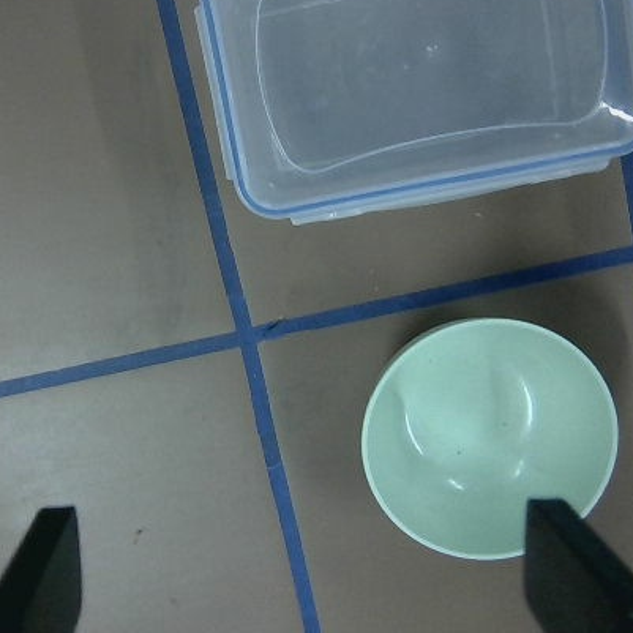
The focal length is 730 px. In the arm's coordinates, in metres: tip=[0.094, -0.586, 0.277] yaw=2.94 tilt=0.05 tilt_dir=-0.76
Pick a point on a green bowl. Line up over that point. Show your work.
Green bowl: at (490, 415)
Going straight down, the gripper lands at: (285, 310)
Gap right in the image ≈ 0.123 m
Gap up in the image ≈ -0.066 m
Image right, in the arm's axes = (cos(yaw), sin(yaw)) = (cos(2.94), sin(2.94)) = (-0.980, 0.200)
Image up, in the arm's axes = (-sin(yaw), cos(yaw)) = (-0.200, -0.980)
Move = gap right × image right + gap up × image up = 0.123 × (-0.980, 0.200) + (-0.066) × (-0.200, -0.980) = (-0.107, 0.089) m
Target = tip + move = (0.094, -0.586) + (-0.107, 0.089) = (-0.013, -0.497) m
Distance to move = √((-0.107)² + 0.089²) = 0.139 m
Lined up before the move (within 0.02 m)? 0.139 ≥ 0.02, so no
